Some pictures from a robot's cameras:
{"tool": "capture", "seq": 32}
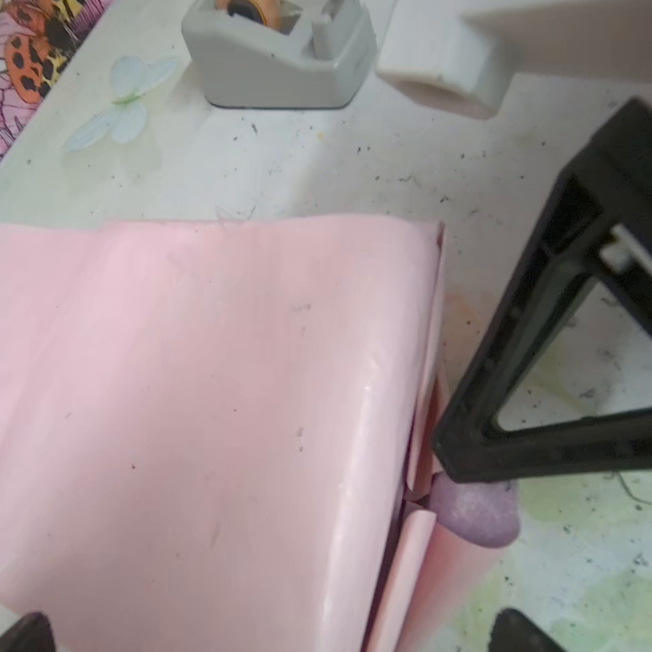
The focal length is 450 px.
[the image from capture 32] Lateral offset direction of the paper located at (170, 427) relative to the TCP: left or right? Going by the photo, left.
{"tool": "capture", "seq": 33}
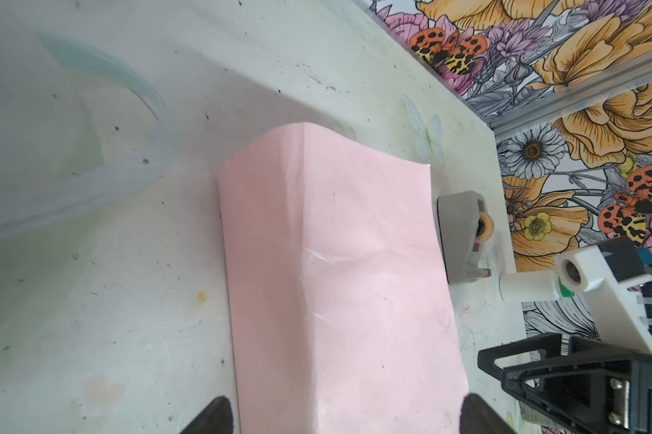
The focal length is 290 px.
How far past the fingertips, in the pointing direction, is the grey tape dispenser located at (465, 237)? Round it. Something like 29 cm.
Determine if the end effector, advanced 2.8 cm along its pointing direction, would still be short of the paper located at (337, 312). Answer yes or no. Yes.
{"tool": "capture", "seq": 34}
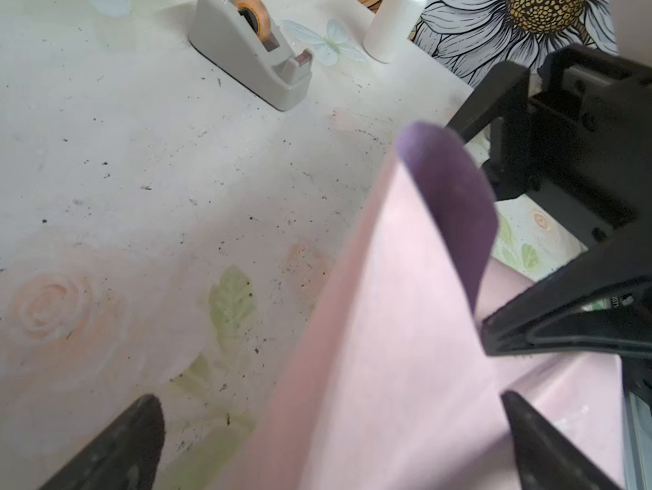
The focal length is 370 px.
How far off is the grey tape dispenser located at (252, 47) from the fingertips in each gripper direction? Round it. Move 7 cm left, 6 cm up and 29 cm forward.
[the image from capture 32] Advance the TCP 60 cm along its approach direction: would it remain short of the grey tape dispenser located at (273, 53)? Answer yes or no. No.
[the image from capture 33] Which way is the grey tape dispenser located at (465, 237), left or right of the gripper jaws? Right, no doubt.
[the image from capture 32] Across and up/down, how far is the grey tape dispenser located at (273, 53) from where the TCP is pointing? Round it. The offset is 0 cm right and 13 cm up.
